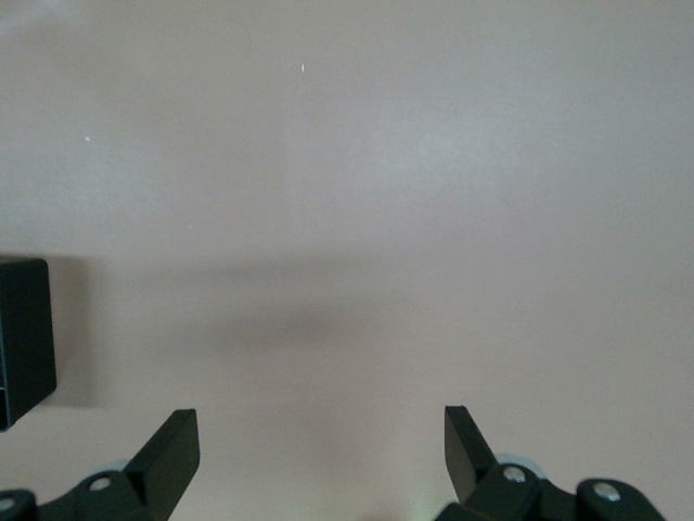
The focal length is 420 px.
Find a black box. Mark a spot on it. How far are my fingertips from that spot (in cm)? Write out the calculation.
Where the fingertips would meet: pixel (322, 415), depth ≈ 16.4 cm
Black box: pixel (27, 355), depth ≈ 60.0 cm
Forward = object depth - fingertip depth = 60.0 - 16.4 = 43.6 cm
Right of the fingertips ≈ -45.4 cm
Down from the fingertips ≈ 7.5 cm
Straight-line distance = √(forward² + right² + down²) = √(43.6² + (-45.4)² + 7.5²) = 63.4 cm
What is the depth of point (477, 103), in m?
0.582
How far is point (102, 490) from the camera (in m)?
0.101
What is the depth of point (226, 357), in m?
0.663
